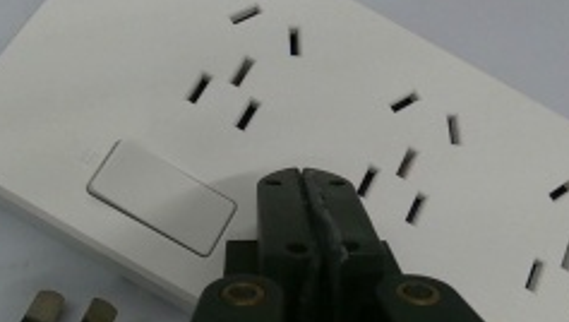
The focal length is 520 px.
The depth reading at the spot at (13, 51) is 4.6 in.
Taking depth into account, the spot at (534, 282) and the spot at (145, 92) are 3.9 in apart.
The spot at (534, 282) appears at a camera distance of 4.7 in.
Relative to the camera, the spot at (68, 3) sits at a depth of 4.9 in.
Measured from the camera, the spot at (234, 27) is 5.1 in away.
